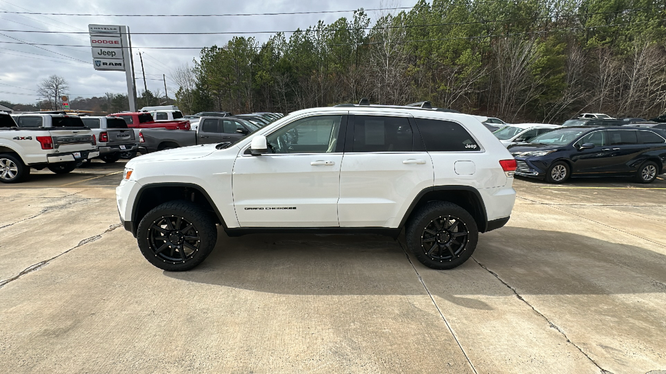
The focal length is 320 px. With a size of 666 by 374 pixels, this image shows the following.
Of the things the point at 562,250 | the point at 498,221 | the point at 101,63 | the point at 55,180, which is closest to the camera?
the point at 498,221

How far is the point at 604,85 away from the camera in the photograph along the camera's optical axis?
33.8 metres

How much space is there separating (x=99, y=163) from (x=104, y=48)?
27.3 m

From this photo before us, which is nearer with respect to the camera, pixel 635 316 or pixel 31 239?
pixel 635 316

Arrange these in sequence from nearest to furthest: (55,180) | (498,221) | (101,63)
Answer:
(498,221), (55,180), (101,63)

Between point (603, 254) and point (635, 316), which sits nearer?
point (635, 316)

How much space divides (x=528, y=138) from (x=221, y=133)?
441 inches

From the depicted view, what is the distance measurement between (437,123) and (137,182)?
10.9 ft

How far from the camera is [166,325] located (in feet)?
8.75

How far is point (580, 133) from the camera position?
9.45m

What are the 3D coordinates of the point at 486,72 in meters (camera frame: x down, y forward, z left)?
(-12.85, 36.34, -17.19)

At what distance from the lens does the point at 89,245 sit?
14.3ft

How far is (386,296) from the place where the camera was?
10.3ft

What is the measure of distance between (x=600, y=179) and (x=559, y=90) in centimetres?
3170

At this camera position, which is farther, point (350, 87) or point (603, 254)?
point (350, 87)

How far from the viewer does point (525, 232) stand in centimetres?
510

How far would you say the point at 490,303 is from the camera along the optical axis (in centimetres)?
303

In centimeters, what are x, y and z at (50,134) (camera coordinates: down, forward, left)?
(-133, 825, 720)

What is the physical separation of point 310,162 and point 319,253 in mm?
1320

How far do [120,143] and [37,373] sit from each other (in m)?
11.6

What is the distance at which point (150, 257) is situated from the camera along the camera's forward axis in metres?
3.53

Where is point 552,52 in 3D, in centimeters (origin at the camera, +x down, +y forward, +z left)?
(-1448, 3497, -2373)

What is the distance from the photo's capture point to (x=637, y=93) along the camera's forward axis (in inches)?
1270
